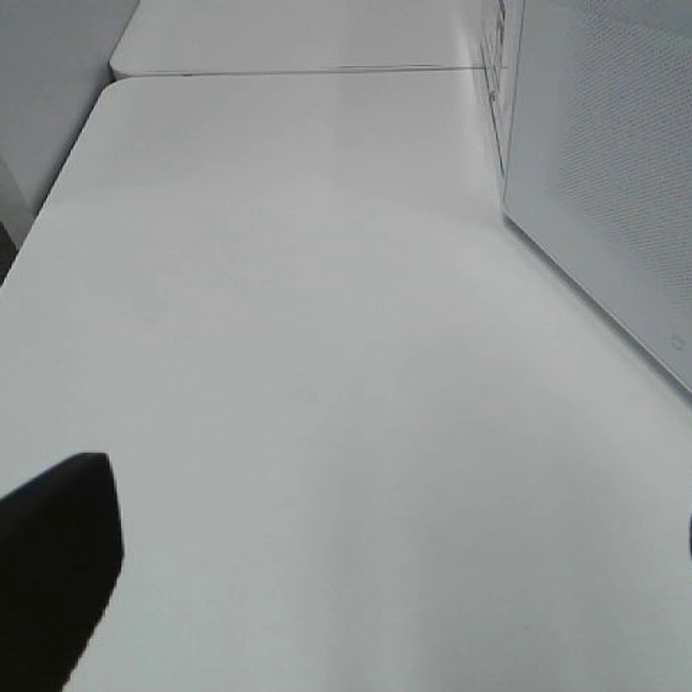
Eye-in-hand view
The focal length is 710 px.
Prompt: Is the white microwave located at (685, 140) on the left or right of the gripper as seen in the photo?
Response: Right

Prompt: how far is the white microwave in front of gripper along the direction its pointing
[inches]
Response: 9.2 inches

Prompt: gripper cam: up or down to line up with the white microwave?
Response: Up

